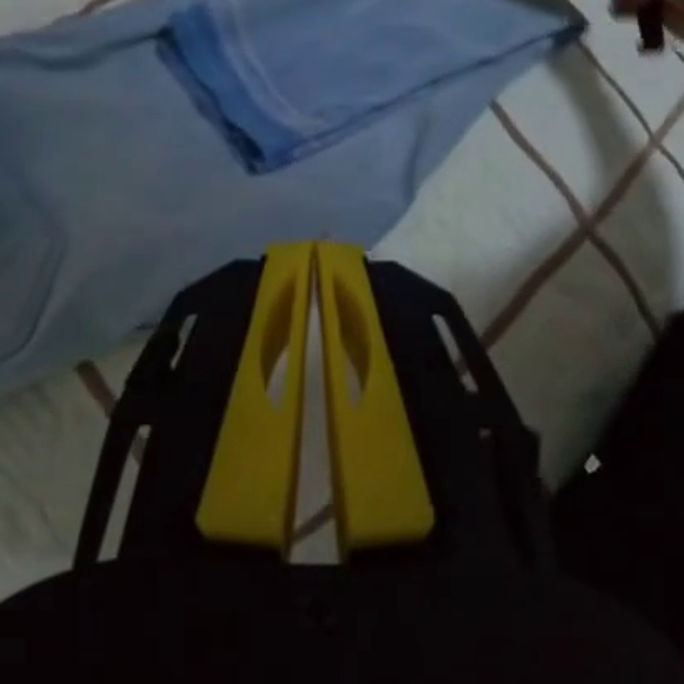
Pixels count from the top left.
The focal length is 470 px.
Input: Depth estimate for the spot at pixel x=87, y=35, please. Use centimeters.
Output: Somewhere near 26.9 cm.
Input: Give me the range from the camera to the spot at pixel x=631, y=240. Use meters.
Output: About 0.421 m from the camera.
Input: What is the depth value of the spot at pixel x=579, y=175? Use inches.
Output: About 16.0 in from the camera.
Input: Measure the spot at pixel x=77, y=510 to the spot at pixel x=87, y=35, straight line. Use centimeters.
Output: I get 34.8 cm.
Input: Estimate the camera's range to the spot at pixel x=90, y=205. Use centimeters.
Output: It's 27.5 cm away.
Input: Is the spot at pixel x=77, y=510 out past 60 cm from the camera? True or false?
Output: False
